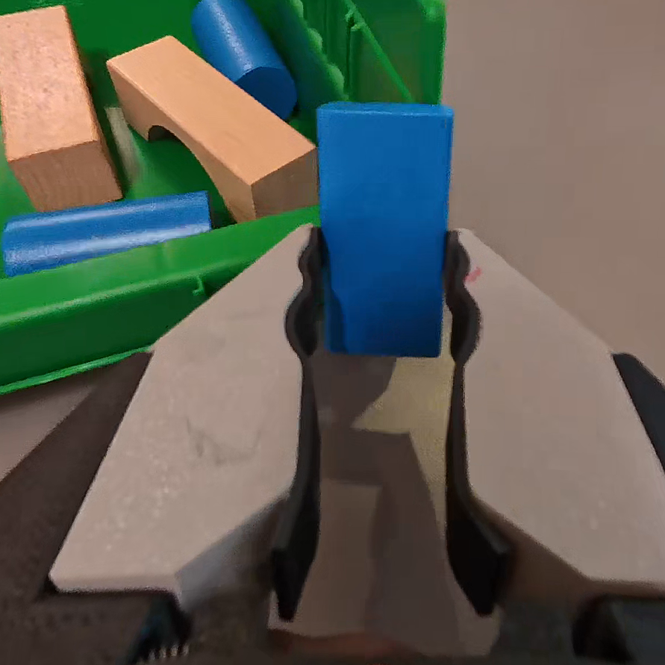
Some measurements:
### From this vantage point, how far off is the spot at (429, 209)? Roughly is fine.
around 13 centimetres

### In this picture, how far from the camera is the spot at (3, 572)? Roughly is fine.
around 7 centimetres

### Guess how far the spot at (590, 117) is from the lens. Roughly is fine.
around 26 centimetres

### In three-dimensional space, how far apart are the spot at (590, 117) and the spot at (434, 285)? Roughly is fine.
around 18 centimetres

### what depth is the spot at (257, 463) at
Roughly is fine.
around 8 centimetres

